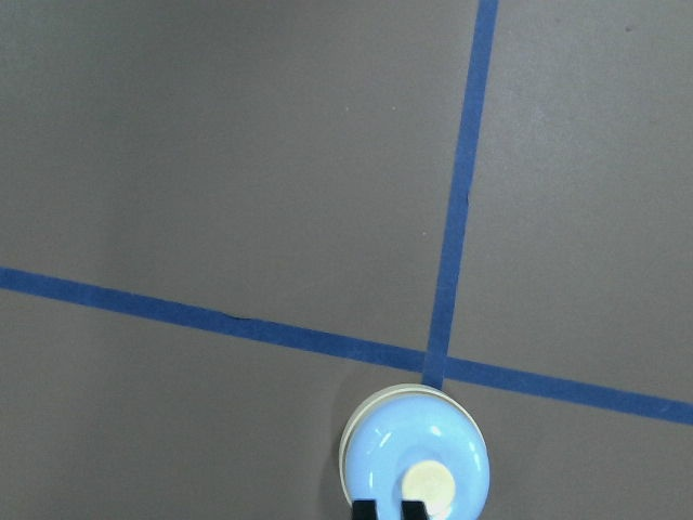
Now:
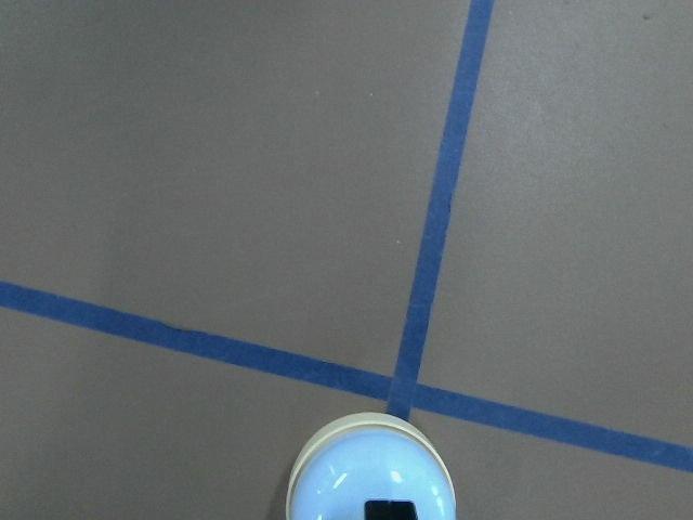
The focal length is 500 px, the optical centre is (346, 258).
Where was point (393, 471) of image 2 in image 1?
[433, 428]
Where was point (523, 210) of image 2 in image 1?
[532, 201]
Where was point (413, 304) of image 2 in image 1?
[440, 287]
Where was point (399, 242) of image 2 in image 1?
[424, 233]
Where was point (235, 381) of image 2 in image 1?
[288, 361]
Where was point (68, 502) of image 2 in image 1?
[147, 473]
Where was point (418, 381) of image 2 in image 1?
[448, 354]
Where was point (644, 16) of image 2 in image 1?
[627, 29]
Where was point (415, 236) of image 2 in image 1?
[438, 228]
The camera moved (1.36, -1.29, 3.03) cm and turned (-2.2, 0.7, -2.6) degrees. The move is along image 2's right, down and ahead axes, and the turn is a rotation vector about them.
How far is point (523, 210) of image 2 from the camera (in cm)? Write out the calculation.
Match in image 1: (532, 201)
Lens distortion: small
With the camera's turn undone = (532, 201) rotated by (2.2, -0.7, 2.6) degrees = (529, 190)
Shift in y = 190 - 210 = -20 px
Pixels from centre = 190 - 258 = -68 px
Depth = (focal length × move down - pixels from centre × move ahead) / shift = (500 × (-1.29) - (-68) × 3.03) / (-20) = (-645 - (-206.04)) / (-20) = -438.96 / (-20) = 21.9 cm
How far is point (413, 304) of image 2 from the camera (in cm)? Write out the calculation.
Match in image 1: (440, 287)
Lens distortion: small
With the camera's turn undone = (440, 287) rotated by (2.2, -0.7, 2.6) degrees = (433, 272)
Shift in y = 272 - 304 = -32 px
Pixels from centre = 272 - 258 = 14 px
Depth = (focal length × move down - pixels from centre × move ahead) / shift = (500 × (-1.29) - 14 × 3.03) / (-32) = (-645 - 42.42) / (-32) = -687.42 / (-32) = 21.5 cm
